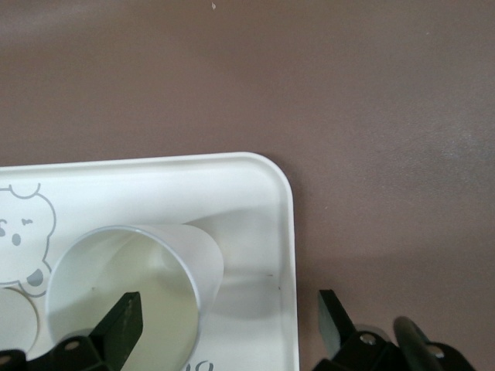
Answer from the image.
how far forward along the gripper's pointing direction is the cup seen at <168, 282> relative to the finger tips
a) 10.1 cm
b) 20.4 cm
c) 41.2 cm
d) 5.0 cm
d)
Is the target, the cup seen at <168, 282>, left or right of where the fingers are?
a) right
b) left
b)
